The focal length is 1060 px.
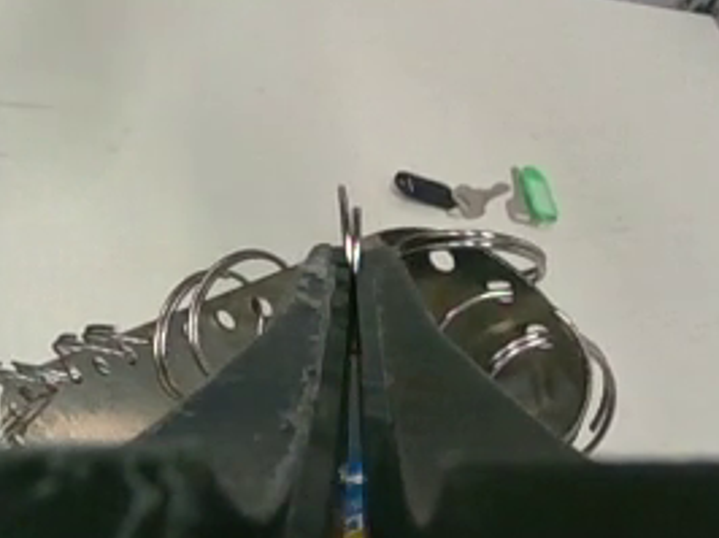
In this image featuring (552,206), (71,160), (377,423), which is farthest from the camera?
(552,206)

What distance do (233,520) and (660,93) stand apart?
88.5 centimetres

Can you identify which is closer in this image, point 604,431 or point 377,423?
point 377,423

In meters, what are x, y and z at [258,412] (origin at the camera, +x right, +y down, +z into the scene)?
(-0.008, 0.012, 0.089)

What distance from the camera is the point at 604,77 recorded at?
2.809 ft

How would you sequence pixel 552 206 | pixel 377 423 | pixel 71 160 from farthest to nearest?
pixel 552 206 → pixel 71 160 → pixel 377 423

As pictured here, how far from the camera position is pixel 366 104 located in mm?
730

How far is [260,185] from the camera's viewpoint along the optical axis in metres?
0.65

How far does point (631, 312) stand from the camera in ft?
2.29

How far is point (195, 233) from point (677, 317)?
328mm

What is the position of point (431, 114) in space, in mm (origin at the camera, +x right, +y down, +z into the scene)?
(51, -111, 747)

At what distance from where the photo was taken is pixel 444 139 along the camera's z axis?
2.414 feet

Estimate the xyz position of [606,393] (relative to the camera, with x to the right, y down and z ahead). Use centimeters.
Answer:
(14.8, 7.3, 64.0)

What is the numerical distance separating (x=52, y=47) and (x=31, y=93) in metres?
0.04

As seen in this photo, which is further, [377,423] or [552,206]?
[552,206]

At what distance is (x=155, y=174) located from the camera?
62.3cm

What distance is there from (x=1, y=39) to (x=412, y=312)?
23.33 inches

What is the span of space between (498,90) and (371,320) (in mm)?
703

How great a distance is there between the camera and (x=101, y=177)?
1.993ft

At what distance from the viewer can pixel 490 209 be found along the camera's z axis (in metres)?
0.71

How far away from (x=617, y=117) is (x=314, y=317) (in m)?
0.76

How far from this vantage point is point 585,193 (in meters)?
0.76
